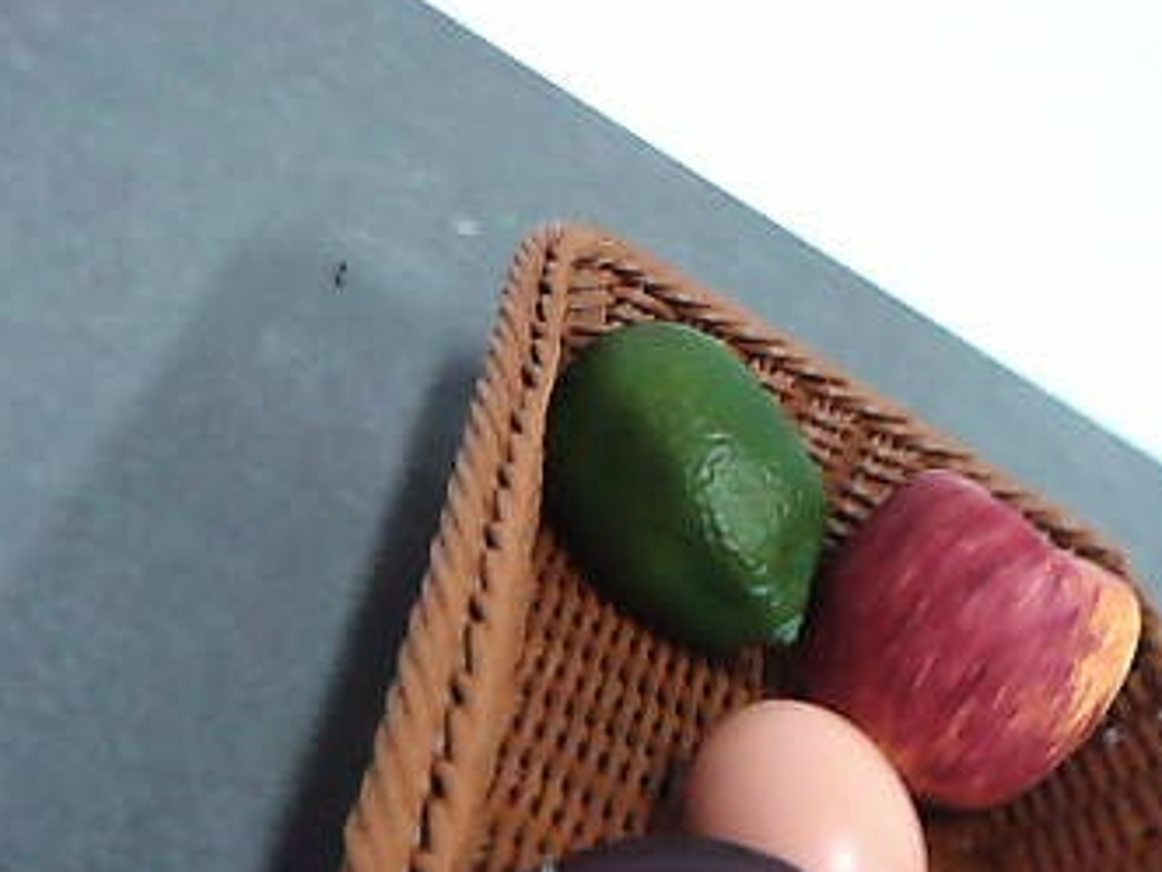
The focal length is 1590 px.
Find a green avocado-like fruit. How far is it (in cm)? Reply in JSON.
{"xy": [684, 485], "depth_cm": 35.4}
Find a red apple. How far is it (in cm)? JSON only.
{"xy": [964, 639], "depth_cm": 34.9}
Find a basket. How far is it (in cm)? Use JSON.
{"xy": [477, 684], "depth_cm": 23.3}
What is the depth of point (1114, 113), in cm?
69.4
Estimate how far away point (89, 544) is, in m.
0.311
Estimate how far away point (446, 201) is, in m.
0.537
